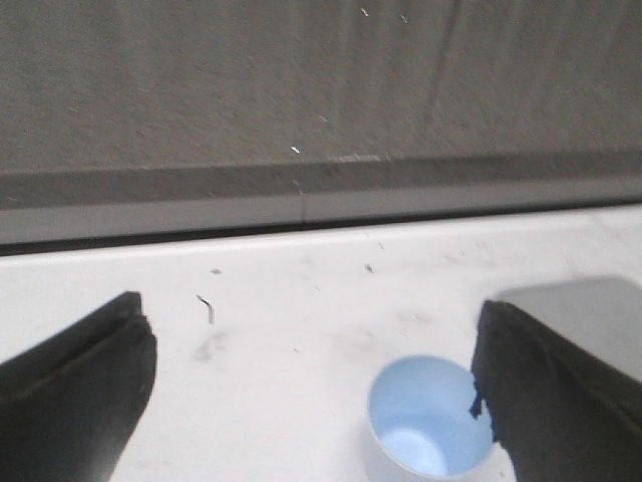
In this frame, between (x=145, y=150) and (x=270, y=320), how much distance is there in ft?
0.63

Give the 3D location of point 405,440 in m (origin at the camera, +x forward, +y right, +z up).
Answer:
(0.339, 0.057, -0.152)

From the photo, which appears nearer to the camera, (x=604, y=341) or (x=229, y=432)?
(x=229, y=432)

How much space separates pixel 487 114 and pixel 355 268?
0.768ft

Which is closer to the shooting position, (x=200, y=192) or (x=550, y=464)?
(x=550, y=464)

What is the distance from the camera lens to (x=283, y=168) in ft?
1.50

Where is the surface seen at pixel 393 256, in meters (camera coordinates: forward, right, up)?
(0.499, 0.073, -0.038)

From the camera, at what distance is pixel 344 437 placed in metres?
0.36

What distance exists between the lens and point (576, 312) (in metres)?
0.41

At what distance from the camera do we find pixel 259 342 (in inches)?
16.24

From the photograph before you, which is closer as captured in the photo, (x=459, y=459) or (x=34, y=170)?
(x=459, y=459)

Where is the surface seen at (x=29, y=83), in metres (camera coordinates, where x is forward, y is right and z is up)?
(0.471, -0.277, 0.128)

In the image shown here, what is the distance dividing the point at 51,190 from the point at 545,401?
0.45 m

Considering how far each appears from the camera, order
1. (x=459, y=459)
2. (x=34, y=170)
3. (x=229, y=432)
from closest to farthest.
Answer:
(x=459, y=459)
(x=229, y=432)
(x=34, y=170)

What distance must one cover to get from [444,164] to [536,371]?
0.42m

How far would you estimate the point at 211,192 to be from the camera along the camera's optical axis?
1.516 feet

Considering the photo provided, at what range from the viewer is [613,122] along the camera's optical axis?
0.55 m

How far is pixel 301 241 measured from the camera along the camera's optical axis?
0.51 metres

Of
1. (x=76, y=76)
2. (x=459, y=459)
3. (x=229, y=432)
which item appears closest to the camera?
(x=459, y=459)

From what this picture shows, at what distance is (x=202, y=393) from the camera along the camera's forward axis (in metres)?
0.38

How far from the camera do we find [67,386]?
0.07 meters

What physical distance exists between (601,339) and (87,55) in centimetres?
51.3

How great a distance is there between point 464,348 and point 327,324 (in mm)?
118
